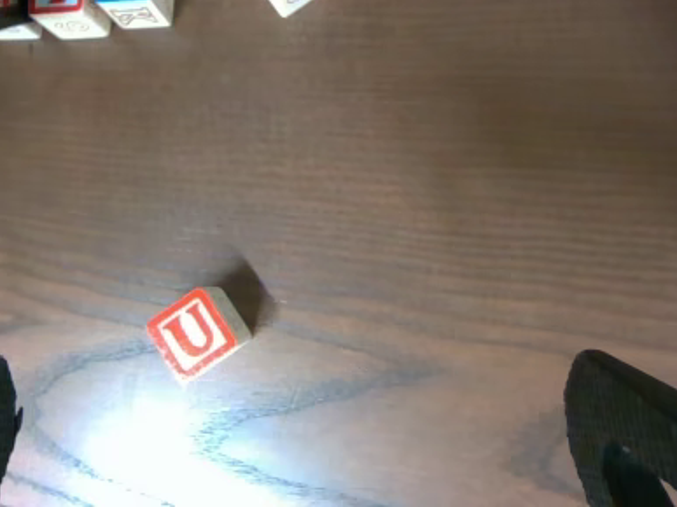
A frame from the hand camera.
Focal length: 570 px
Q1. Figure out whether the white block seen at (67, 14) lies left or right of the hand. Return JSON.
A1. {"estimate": "left"}

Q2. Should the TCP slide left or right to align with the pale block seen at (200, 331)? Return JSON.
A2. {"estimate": "left"}

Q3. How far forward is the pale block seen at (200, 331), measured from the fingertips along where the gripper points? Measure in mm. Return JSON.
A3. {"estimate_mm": 121}

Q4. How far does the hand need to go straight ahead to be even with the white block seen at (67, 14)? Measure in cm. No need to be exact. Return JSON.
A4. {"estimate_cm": 21}

